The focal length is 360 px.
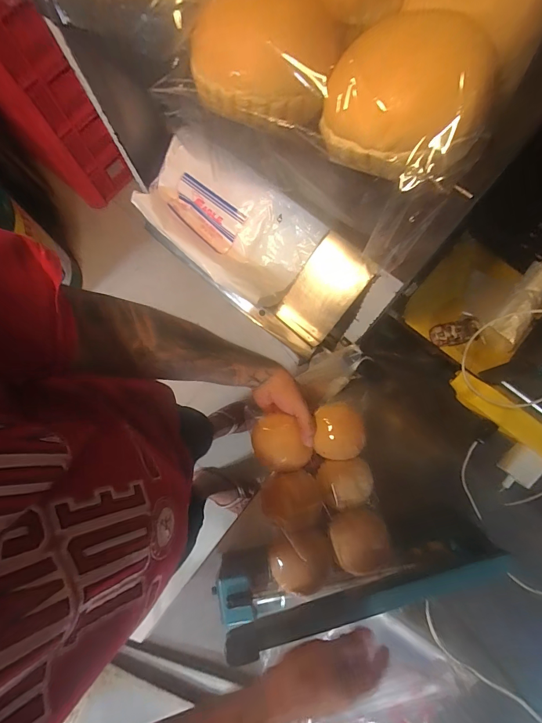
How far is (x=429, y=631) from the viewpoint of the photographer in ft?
1.909

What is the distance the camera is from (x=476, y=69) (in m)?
0.170

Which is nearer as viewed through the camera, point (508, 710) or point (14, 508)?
point (14, 508)

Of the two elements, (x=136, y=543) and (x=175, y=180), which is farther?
(x=175, y=180)

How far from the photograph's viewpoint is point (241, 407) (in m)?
1.369

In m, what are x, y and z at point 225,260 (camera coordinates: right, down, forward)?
(-0.087, -0.193, 0.680)

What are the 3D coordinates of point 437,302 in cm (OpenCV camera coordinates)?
(23.6, -8.3, 50.4)

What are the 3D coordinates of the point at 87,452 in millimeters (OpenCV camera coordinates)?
(-173, 86, 336)

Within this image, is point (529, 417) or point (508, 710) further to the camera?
point (508, 710)

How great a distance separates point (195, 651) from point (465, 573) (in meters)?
0.453

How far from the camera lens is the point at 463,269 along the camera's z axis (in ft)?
1.632

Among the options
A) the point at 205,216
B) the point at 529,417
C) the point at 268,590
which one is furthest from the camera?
the point at 205,216

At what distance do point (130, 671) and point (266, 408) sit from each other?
0.484 m

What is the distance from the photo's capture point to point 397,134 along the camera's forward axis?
0.584 ft

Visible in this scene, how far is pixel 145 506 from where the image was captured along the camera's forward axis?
0.356 meters

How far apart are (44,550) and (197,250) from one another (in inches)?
21.24

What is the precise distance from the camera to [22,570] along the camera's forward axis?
0.821 feet

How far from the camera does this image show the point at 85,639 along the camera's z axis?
0.275 metres

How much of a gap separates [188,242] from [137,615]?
580mm

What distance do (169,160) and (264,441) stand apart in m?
0.550

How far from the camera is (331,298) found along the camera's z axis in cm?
64.4

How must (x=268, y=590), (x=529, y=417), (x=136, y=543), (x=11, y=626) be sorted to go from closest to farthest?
(x=11, y=626) < (x=136, y=543) < (x=529, y=417) < (x=268, y=590)

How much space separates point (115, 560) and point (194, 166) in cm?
67.1
